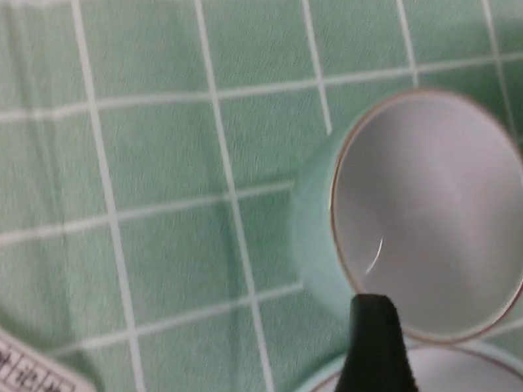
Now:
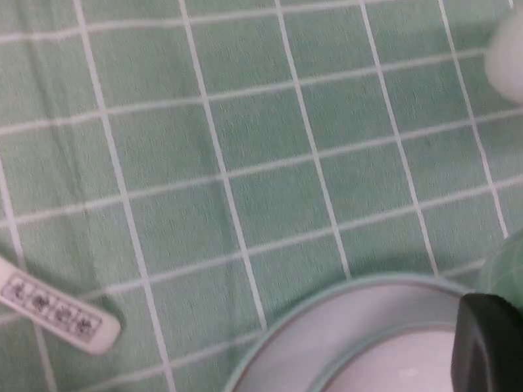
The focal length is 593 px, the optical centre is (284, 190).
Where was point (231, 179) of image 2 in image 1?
[241, 200]
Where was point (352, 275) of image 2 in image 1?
hidden
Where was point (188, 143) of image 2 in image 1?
[192, 152]
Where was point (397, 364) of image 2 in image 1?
out of view
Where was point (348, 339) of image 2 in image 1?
out of view
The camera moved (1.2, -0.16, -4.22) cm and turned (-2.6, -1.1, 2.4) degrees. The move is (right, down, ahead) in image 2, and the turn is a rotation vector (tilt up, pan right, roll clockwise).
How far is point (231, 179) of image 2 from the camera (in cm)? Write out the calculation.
Same point in image 1: (241, 200)
Lens distortion: small
Corrected for the turn = (241, 200) rotated by (2.6, 1.1, -2.4) degrees = (252, 175)
Shift in x = 252 - 231 = 21 px
Pixels from centre = 252 - 284 = -32 px
Depth = (focal length * move right - pixels from centre * move ahead) / shift = (593 * 1.2 - (-32) * (-4.22)) / 21 = (711.6 - 135.04) / 21 = 576.56 / 21 = 27.5 cm
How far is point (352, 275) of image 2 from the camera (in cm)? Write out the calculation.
Same point in image 1: hidden, so can't triangulate
Estimated depth: about 28.9 cm
